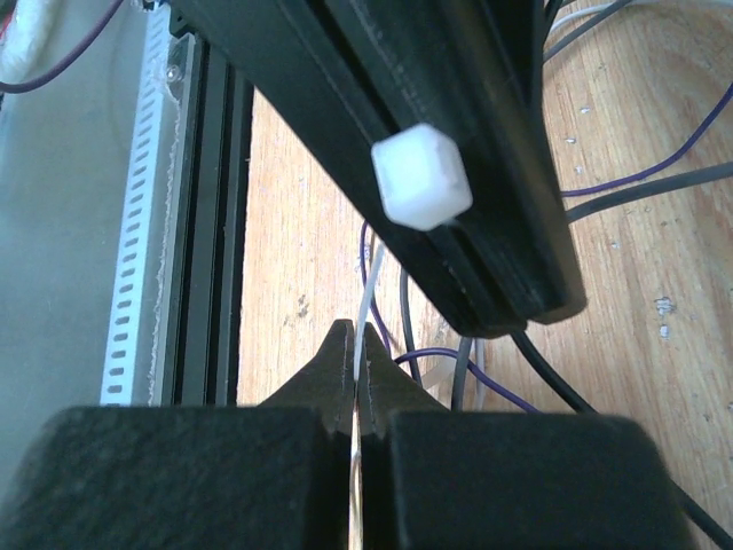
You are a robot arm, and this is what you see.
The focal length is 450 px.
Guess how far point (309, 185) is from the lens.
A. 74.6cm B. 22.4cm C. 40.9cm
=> B
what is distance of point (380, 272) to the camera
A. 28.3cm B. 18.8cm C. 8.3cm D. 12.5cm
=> B
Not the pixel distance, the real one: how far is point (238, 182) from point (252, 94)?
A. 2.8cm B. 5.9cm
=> B
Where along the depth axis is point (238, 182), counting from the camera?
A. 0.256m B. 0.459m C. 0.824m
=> A
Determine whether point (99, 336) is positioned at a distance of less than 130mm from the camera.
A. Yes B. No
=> B
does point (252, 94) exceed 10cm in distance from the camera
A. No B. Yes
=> B
